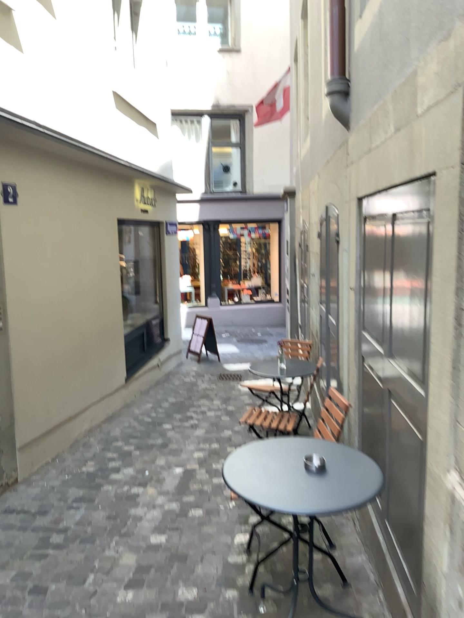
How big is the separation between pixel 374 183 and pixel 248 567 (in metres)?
1.97

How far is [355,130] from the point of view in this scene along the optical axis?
2.75 metres

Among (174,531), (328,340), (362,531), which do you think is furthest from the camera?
(328,340)

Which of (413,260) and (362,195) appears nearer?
(413,260)

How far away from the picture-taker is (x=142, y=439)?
4801 millimetres

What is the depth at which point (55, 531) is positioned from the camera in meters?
3.07

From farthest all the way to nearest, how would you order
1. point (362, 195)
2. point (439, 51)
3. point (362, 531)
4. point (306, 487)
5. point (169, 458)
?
point (169, 458)
point (362, 531)
point (362, 195)
point (306, 487)
point (439, 51)

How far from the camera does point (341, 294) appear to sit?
3254mm

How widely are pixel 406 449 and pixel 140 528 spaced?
1.85 meters

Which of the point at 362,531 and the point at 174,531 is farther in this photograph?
the point at 174,531

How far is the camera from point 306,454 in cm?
199

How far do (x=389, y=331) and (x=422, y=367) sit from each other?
54 cm

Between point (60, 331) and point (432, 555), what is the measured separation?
3.62 m

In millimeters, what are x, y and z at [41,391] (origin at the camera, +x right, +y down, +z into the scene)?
(-1517, 664, 4094)

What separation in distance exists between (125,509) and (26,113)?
2.87 metres

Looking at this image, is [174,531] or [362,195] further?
[174,531]

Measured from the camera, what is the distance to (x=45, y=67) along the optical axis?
4.23m

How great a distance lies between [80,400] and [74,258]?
52.2 inches

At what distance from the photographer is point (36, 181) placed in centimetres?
400

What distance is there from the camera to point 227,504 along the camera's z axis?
3369mm

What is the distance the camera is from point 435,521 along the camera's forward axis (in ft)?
4.92

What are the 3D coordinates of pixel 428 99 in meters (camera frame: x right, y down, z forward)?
(0.59, -0.63, 1.57)

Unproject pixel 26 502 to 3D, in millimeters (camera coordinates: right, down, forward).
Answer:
(-1370, 1295, 3438)
